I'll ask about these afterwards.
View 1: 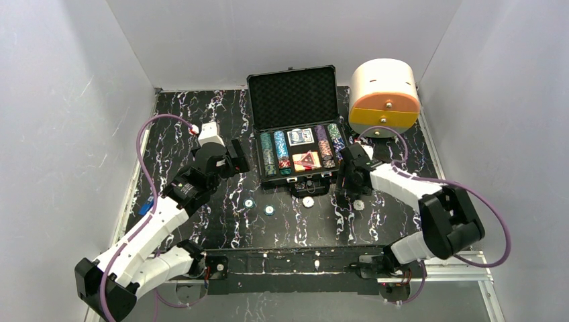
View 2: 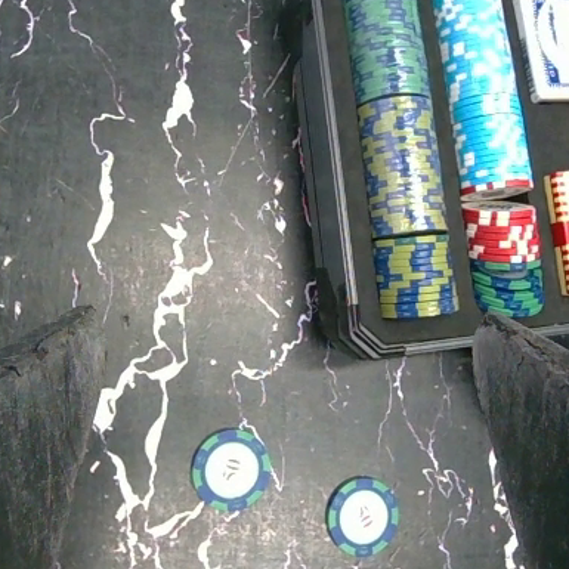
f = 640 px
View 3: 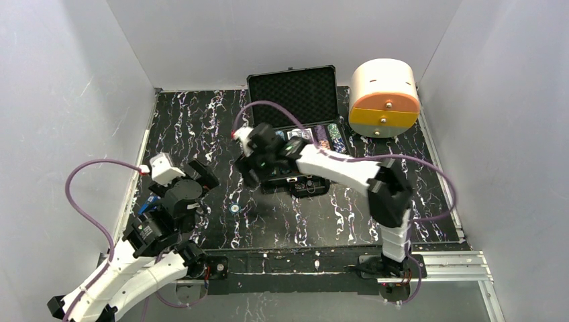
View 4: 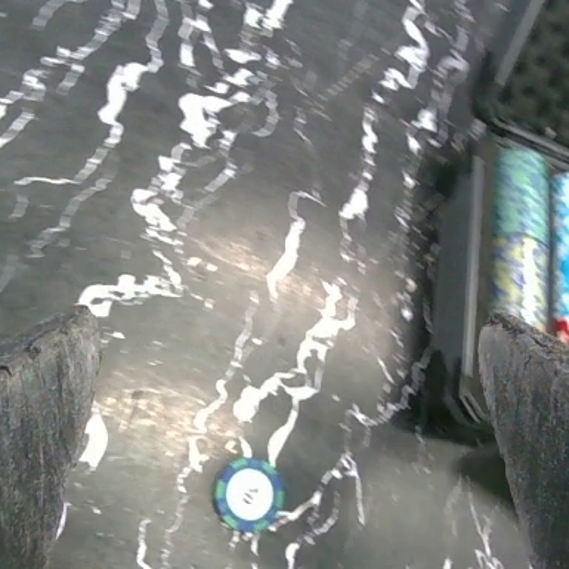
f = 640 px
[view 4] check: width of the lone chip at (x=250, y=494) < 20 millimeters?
No
